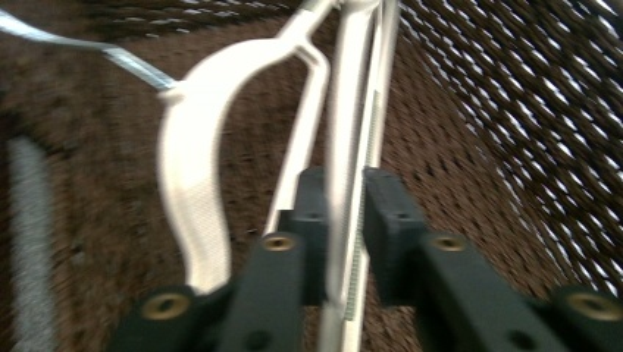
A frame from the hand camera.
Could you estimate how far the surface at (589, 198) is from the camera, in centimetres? 18.5 centimetres.
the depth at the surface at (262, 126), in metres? 0.233 metres.
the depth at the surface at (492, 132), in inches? 9.3 inches.
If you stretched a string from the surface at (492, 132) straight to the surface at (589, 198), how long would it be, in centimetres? 7.4 centimetres.
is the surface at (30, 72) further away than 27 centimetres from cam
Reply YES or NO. NO.
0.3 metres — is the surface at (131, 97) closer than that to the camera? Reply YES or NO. YES.
